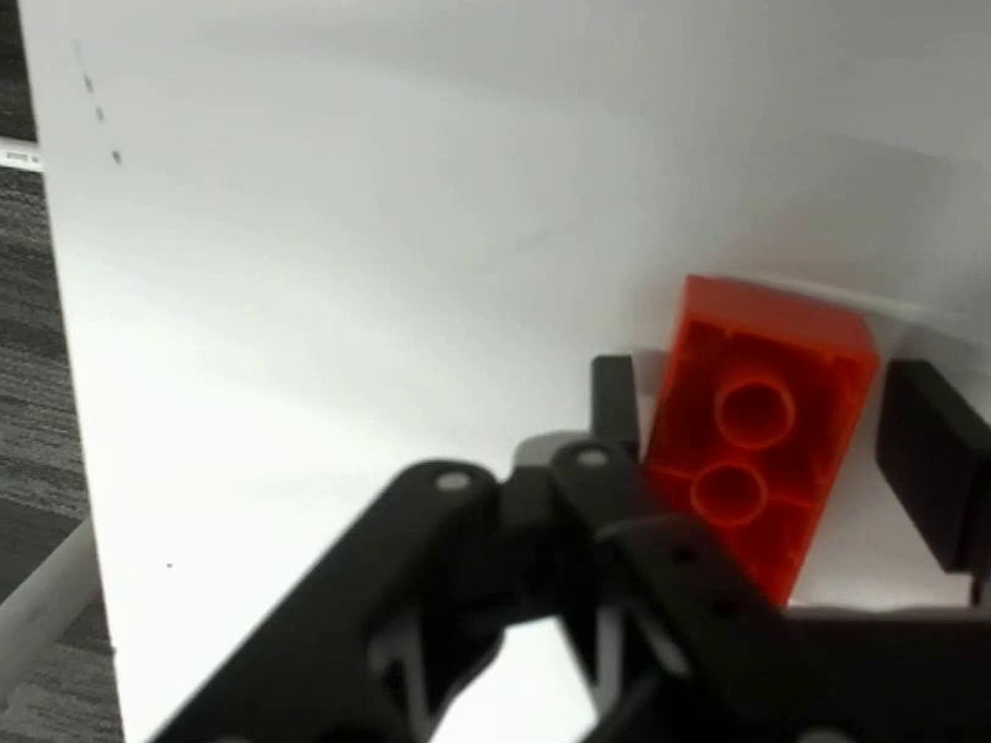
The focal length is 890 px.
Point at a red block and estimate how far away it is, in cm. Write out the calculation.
Location: (774, 357)
Edge pixels: (656, 413), (839, 464)
Apparent size = sqrt((839 - 656)**2 + (464 - 413)**2) = 190 px
Actual size ~ 3.2 cm
Depth = focal length * actual size / apparent size = 890 * 3.2 / 190 = 15.0 cm
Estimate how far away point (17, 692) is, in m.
1.491
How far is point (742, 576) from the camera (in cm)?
9.3
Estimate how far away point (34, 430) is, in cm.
124.7
